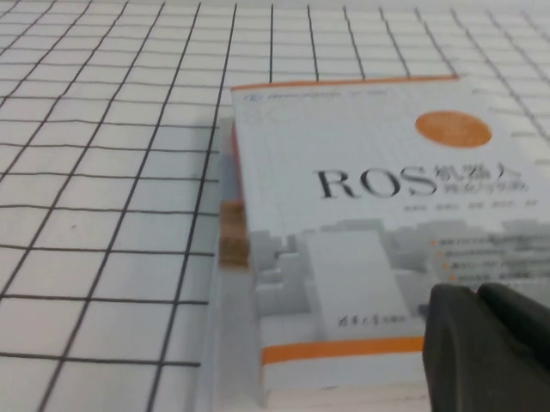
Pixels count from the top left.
Report the depth value at the point at <37, 131>. Give it in cm.
Answer: The depth of the point at <37, 131> is 44.6 centimeters.
Report the depth value at the point at <265, 110>. Give it in cm.
Answer: The depth of the point at <265, 110> is 38.8 centimeters.
Report the depth value at the point at <528, 354>. Give it in cm.
Answer: The depth of the point at <528, 354> is 8.2 centimeters.
Report the depth value at the point at <284, 312>. Give it in cm.
Answer: The depth of the point at <284, 312> is 23.4 centimeters.
